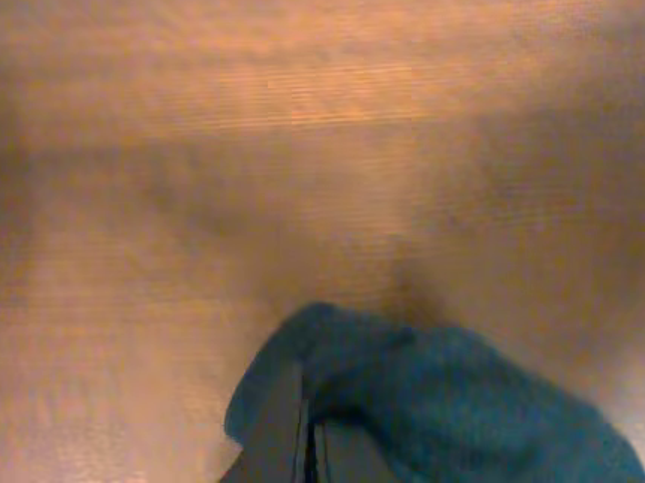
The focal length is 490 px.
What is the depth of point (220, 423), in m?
0.216
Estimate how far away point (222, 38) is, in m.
0.253
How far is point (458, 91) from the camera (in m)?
0.244
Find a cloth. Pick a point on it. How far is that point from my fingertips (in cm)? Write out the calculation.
Where the fingertips would meet: pixel (312, 387), depth: about 9.5 cm
Cloth: pixel (467, 420), depth: about 21.4 cm
Forward = object depth - fingertip depth = 21.4 - 9.5 = 11.9 cm
Right of the fingertips: about 6.7 cm
Down from the fingertips: about 5.7 cm
Straight-line distance = sqrt(forward^2 + right^2 + down^2) = sqrt(11.9^2 + 6.7^2 + 5.7^2) = 14.8 cm
